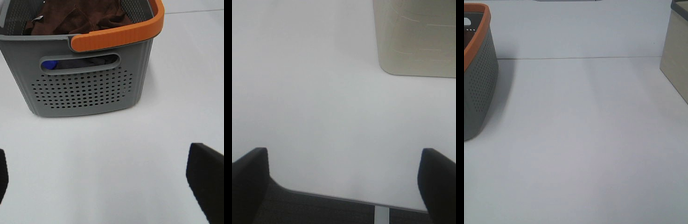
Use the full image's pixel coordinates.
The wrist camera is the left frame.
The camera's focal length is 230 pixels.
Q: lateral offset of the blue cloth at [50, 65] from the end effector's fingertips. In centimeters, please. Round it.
7 centimeters to the left, approximately.
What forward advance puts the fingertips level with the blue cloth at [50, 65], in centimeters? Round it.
About 27 centimeters, forward only.
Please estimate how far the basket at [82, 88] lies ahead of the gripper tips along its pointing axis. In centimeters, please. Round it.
About 27 centimeters along the axis.
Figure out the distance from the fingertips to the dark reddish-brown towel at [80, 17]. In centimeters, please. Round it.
42 centimeters from the fingertips.
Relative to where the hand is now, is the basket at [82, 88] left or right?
Left, no doubt.
